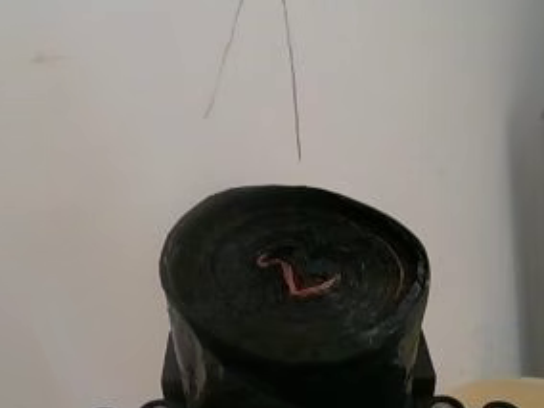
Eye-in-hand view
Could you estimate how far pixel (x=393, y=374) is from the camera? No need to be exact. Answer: ~13 centimeters.
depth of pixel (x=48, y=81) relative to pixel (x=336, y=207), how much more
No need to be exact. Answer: ~13 centimeters.
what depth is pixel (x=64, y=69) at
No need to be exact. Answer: ~28 centimeters.
